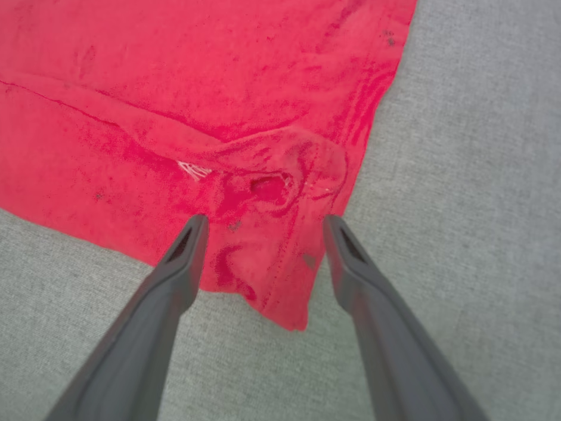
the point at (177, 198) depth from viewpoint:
14.7 cm.
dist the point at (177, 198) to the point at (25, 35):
15.4 cm.
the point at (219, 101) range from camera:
16.2 cm.
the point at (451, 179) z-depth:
16.2 cm.
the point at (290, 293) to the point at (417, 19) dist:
18.4 cm.
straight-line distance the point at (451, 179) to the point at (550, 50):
12.0 cm.
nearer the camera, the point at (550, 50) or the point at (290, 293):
The point at (290, 293).
